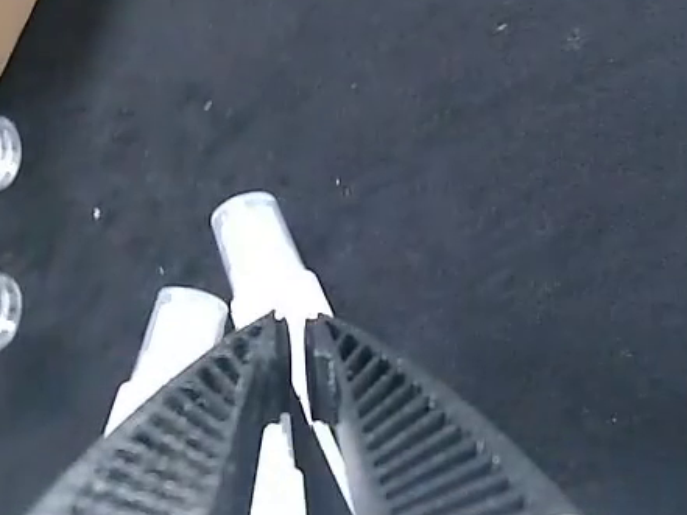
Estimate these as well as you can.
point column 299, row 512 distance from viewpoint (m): 0.144
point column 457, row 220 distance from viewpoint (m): 0.179
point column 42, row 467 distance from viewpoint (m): 0.166
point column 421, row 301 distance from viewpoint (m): 0.172
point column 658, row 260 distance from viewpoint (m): 0.170
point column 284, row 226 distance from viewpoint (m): 0.179
